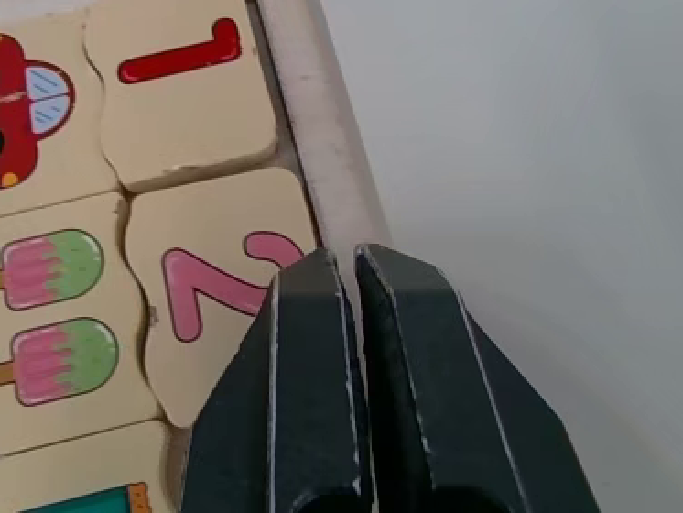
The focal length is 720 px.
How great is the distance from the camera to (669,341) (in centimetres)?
10.9

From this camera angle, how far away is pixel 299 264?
0.316ft

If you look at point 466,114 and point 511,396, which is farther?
point 466,114

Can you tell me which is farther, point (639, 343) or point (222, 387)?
point (639, 343)

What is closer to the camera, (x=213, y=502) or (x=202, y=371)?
(x=213, y=502)

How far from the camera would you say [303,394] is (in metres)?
0.067

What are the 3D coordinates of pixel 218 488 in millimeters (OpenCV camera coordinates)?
(-11, 20, 61)

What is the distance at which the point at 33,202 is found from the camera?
10.5cm

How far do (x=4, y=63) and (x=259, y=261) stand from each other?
5.5 cm

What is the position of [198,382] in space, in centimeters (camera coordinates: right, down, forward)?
(-2.0, 1.8, 9.9)

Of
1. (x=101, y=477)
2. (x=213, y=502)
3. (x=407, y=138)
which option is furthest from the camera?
(x=407, y=138)

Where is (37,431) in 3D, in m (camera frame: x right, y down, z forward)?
(-0.042, 0.024, 0.096)

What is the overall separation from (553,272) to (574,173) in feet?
0.056

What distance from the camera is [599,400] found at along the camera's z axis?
4.14 inches

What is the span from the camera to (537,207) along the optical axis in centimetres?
11.3

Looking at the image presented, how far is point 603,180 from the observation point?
0.380 feet

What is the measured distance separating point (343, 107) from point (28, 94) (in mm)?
51

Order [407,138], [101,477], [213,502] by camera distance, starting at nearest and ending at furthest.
1. [213,502]
2. [101,477]
3. [407,138]

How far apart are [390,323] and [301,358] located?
0.046 ft

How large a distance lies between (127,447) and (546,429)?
57mm

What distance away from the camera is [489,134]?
117mm

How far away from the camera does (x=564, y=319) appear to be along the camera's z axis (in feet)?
0.356
